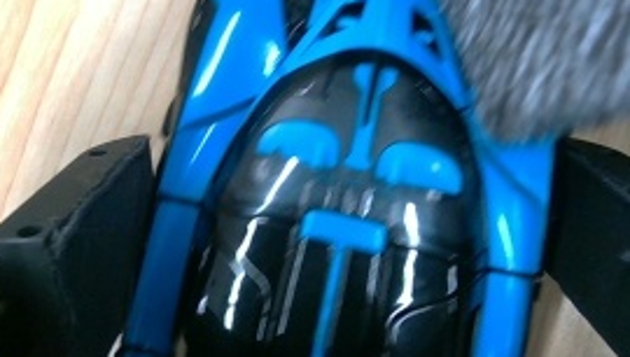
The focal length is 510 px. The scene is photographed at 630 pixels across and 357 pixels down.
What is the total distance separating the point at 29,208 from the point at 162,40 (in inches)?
2.21

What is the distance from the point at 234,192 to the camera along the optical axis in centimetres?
7.6

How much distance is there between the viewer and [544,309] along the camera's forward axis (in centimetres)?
10.0

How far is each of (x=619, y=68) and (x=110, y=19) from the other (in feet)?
0.332

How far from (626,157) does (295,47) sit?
0.189 feet

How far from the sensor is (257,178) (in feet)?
0.248

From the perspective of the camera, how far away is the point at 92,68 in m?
0.112

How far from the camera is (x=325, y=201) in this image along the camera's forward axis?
0.244ft

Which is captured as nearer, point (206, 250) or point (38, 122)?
point (206, 250)

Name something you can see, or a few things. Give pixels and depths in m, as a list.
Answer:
- grey knitted cloth [612,5]: 0.063 m

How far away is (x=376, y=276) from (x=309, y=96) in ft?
0.094

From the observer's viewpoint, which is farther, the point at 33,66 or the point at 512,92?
the point at 33,66

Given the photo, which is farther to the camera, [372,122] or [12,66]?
[12,66]

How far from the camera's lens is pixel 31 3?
11.6cm

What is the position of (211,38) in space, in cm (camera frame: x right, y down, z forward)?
(-1.6, -2.2, 7.8)

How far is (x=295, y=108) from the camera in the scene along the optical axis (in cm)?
7.7

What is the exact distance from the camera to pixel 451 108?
0.077m

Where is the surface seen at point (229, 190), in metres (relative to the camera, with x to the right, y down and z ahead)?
(-0.013, 0.002, 0.076)
